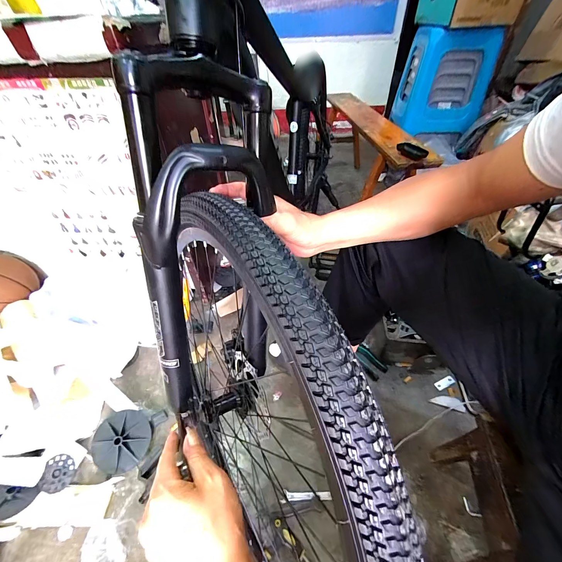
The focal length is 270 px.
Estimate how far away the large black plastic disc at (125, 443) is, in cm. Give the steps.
Opposite edges: (121, 410), (120, 475)
Real span ≈ 15.9 cm
Span in the image = √((121 - 120)² + (475 - 410)²) = 65 px
Depth = focal length · real span / span in the image = 270 · 15.9 / 65 = 66.0 cm
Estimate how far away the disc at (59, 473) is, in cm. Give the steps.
Opposite edges: (65, 453), (49, 494)
Real span ≈ 10.1 cm
Span in the image = √((65 - 49)² + (494 - 453)²) = 44 px
Depth = focal length · real span / span in the image = 270 · 10.1 / 44 = 62.0 cm
